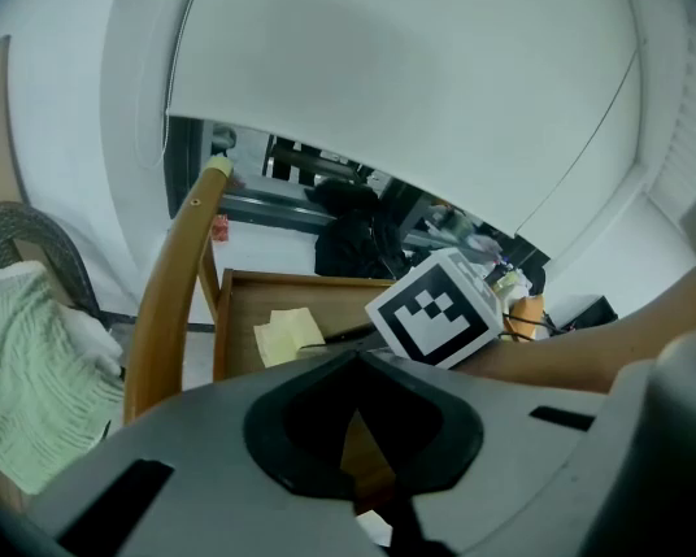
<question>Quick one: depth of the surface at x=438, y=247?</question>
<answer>1057 millimetres</answer>
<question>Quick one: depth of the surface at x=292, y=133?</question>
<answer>409 millimetres</answer>
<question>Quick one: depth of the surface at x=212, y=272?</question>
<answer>177 millimetres</answer>
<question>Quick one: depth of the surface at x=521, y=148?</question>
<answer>533 millimetres</answer>
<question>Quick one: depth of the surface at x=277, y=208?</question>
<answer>732 millimetres</answer>
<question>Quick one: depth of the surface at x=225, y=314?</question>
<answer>198 millimetres</answer>
